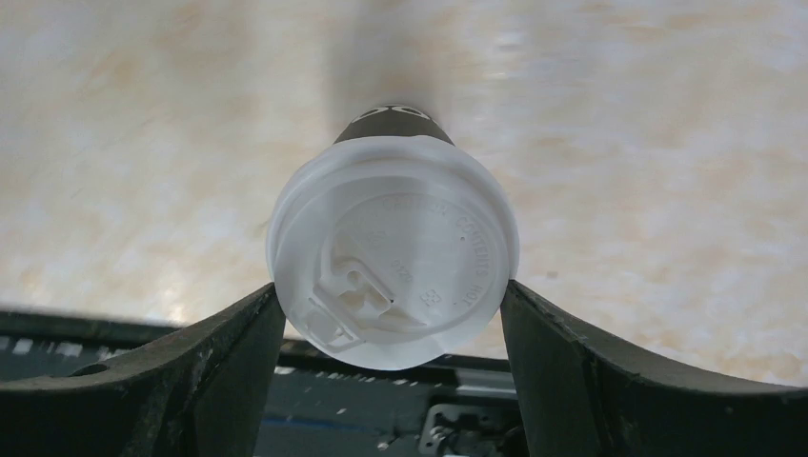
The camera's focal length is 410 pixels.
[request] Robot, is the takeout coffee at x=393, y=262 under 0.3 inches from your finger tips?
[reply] nope
